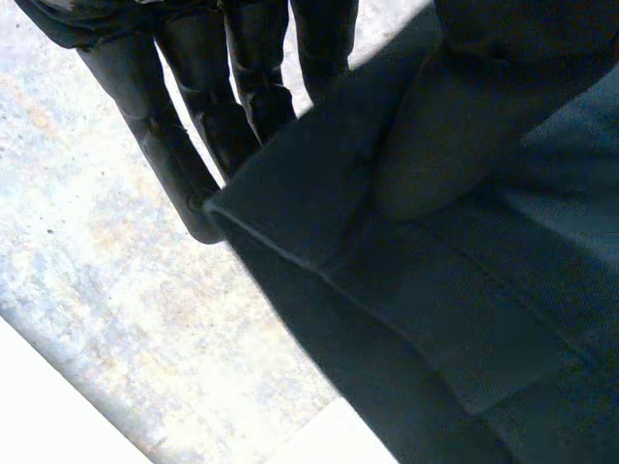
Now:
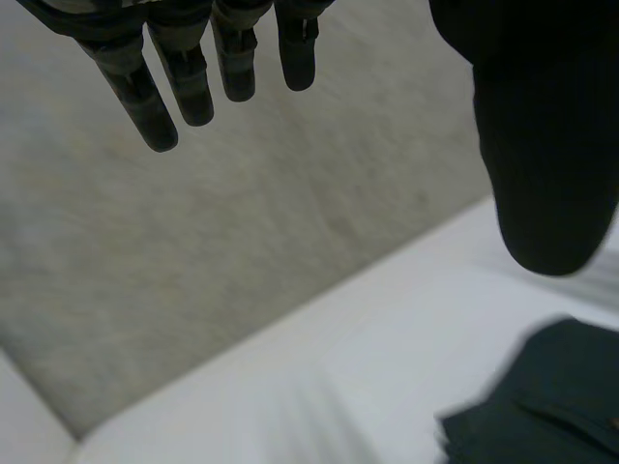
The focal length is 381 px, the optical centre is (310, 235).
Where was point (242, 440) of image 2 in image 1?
out of view
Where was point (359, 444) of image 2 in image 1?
out of view
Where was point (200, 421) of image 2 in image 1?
out of view
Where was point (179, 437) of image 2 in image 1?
out of view
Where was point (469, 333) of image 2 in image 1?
out of view
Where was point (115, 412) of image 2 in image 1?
out of view
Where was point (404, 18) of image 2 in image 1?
out of view
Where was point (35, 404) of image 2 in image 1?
out of view
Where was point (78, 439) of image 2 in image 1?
out of view
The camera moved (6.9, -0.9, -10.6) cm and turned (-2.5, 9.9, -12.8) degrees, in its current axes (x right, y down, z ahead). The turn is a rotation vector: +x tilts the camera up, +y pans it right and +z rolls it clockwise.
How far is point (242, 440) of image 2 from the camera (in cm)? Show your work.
Same point in image 1: out of view, so can't triangulate
Estimated depth ≈ 47.4 cm
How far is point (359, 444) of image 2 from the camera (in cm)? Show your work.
Same point in image 1: out of view, so can't triangulate
Estimated depth ≈ 39.3 cm
